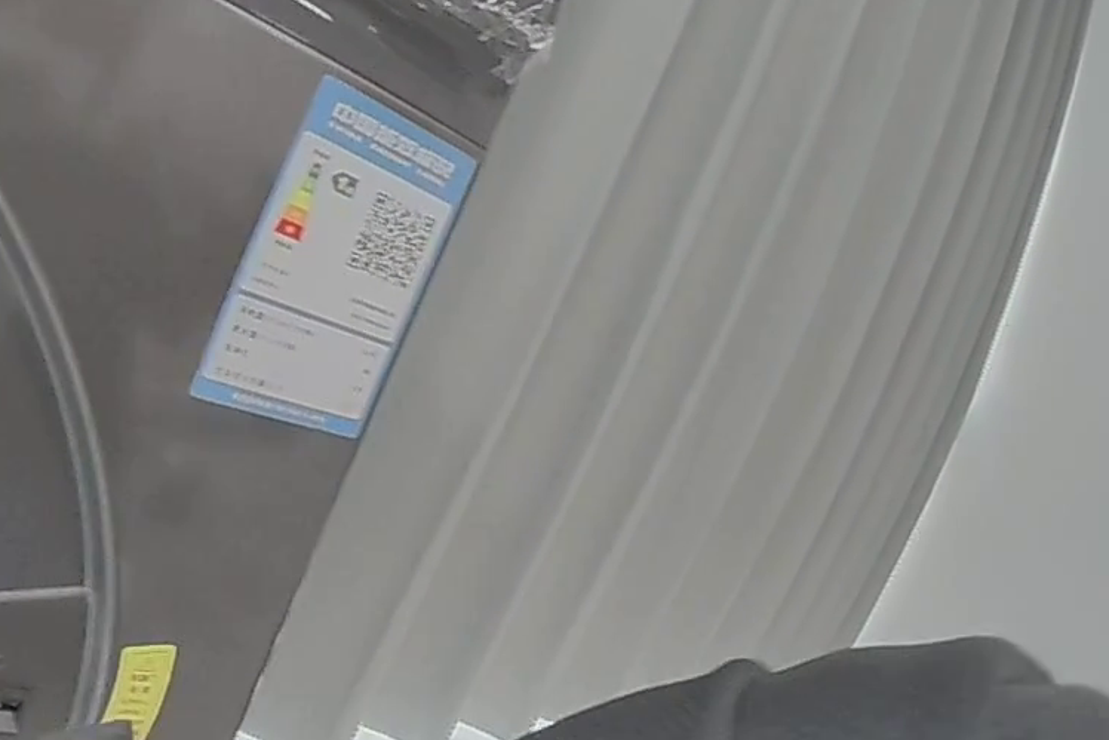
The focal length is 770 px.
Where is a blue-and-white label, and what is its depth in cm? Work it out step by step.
Pixel: (363, 208)
Edges: (271, 416), (402, 116)
Size in the image = √((402 − 271)² + (416 − 116)²) = 327 px
True size ≈ 10.9 cm
Distance from the camera = focal length × true size / size in the image = 770 × 10.9 / 327 = 25.7 cm
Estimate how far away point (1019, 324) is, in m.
1.974
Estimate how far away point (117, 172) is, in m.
0.204
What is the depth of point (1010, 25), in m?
1.456
